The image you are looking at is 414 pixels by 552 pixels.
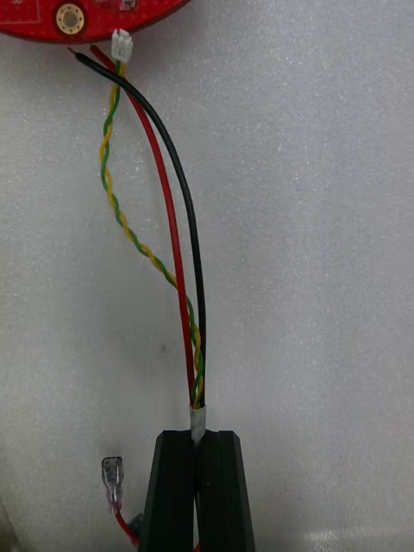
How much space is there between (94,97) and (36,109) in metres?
0.016

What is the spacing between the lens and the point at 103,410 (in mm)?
122

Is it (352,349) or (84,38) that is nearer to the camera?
(84,38)

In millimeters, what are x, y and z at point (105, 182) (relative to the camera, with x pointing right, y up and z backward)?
(-27, 27, -98)

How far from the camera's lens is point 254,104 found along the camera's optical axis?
92 millimetres

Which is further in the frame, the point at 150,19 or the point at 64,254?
the point at 64,254

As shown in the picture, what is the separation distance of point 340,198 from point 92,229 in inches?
2.92

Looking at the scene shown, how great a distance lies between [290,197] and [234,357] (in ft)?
0.181

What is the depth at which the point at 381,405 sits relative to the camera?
0.122 m

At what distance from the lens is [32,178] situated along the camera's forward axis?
97mm

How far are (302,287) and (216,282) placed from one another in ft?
0.090

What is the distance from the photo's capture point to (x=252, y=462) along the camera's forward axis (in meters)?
0.129

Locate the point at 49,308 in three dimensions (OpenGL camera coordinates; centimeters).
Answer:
(-4.8, -1.1, -10.9)

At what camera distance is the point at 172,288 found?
4.25 inches

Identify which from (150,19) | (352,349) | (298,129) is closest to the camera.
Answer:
(150,19)

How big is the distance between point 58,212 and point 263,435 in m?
0.105

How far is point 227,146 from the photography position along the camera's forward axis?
0.313 feet

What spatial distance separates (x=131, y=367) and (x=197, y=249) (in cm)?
4.9

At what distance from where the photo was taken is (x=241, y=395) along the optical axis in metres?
0.120

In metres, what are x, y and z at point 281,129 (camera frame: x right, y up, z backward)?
(0.023, 0.041, -0.094)

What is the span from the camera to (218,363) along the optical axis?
0.381 ft

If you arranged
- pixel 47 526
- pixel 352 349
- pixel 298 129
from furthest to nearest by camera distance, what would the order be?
pixel 47 526
pixel 352 349
pixel 298 129

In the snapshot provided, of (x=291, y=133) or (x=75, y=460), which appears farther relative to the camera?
(x=75, y=460)
